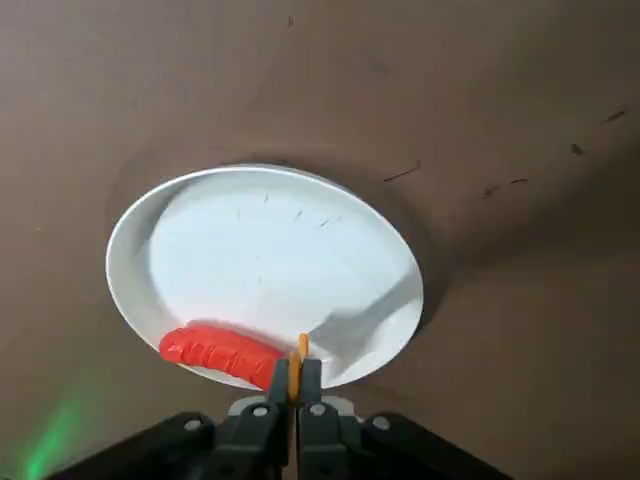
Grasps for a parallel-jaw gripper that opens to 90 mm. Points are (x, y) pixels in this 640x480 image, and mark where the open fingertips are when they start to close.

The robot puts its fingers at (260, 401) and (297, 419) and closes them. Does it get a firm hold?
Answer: No

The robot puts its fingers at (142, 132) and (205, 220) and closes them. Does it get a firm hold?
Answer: Yes

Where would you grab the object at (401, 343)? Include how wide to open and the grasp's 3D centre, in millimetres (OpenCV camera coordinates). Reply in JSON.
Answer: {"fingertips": [[347, 332], [404, 356]], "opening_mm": 46, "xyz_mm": [38, 70, 263]}

